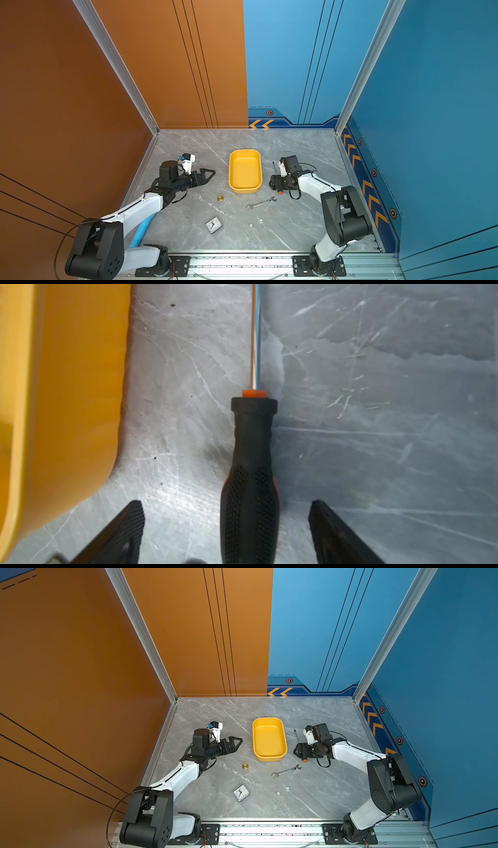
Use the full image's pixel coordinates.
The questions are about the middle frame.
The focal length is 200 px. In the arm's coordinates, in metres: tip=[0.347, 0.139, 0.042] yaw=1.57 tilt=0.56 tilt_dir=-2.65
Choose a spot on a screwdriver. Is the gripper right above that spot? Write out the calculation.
Screwdriver: at (249, 470)
Spot straight below the gripper: (231, 507)
Error right in the picture: about 0.009 m
Error up in the picture: about 0.016 m
Picture right, in the arm's axes = (cos(yaw), sin(yaw)) = (cos(1.57), sin(1.57)) = (0.001, 1.000)
Picture up, in the arm's axes = (-sin(yaw), cos(yaw)) = (-1.000, 0.001)
Move = error right * picture right + error up * picture up = 0.009 * (0.001, 1.000) + 0.016 * (-1.000, 0.001) = (-0.016, 0.009) m
Goal = tip + move = (0.347, 0.139) + (-0.016, 0.009) = (0.331, 0.148) m
Length of the move = sqrt((-0.016)^2 + 0.009^2) = 0.018 m
Lined up (within 0.02 m)? 0.018 < 0.02, so yes
